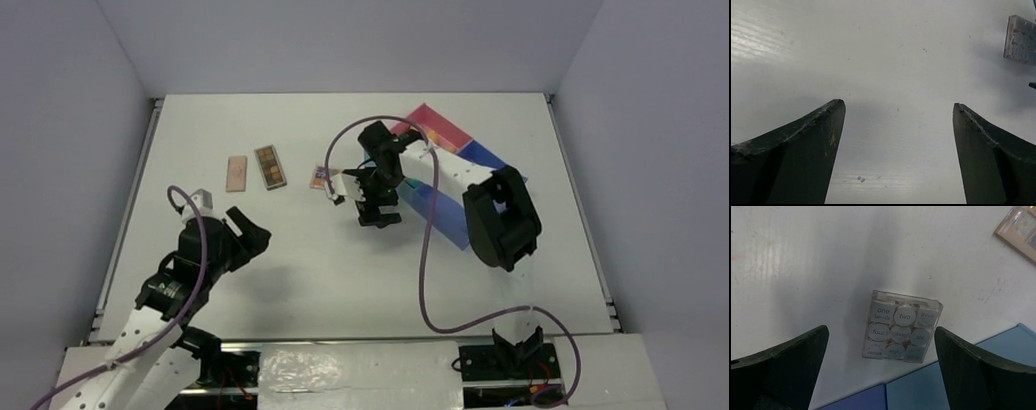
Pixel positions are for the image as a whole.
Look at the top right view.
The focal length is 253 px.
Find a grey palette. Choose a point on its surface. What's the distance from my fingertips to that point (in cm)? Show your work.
Where the fingertips would meet: at (896, 107), depth ≈ 14.9 cm
Grey palette: at (1022, 40), depth ≈ 38.4 cm
Forward = object depth - fingertip depth = 38.4 - 14.9 = 23.5 cm
Right of the fingertips ≈ 18.2 cm
Down from the fingertips ≈ -7.7 cm
Straight-line distance = sqrt(forward^2 + right^2 + down^2) = sqrt(23.5^2 + 18.2^2 + (-7.7)^2) = 30.7 cm
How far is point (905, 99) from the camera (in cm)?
28.9
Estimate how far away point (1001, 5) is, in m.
0.370
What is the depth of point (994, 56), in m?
0.367
